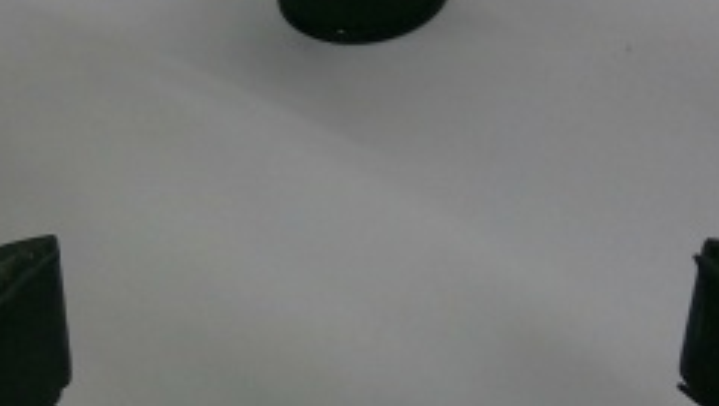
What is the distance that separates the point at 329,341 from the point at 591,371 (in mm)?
79

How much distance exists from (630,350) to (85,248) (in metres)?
0.190

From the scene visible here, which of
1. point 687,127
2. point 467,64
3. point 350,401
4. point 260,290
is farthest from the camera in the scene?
point 467,64

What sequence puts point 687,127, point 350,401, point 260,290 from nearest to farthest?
1. point 350,401
2. point 260,290
3. point 687,127

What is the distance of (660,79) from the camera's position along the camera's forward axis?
0.874 ft

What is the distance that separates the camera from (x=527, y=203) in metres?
0.236

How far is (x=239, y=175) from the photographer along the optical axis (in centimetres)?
25.4

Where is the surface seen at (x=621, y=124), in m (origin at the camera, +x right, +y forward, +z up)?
(0.098, 0.254, 0.029)

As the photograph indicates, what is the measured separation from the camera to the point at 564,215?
232mm

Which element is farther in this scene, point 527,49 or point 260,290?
point 527,49

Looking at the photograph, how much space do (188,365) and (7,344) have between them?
0.484 ft

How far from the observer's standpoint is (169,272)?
22.9cm

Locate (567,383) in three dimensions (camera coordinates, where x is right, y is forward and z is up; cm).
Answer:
(6.1, 19.5, -5.3)

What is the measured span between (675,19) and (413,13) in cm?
11.0

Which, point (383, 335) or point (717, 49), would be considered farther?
point (717, 49)

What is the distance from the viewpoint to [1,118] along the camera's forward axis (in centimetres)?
28.6

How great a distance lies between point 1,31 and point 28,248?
308 mm

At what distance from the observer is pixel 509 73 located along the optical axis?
27.6 centimetres

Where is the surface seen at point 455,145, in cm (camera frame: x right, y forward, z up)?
(3.6, 25.5, 2.2)

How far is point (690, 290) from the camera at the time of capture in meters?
0.211

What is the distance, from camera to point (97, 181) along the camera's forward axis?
10.16 inches

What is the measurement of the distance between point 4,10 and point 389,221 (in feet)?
0.821

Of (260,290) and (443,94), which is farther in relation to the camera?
(443,94)
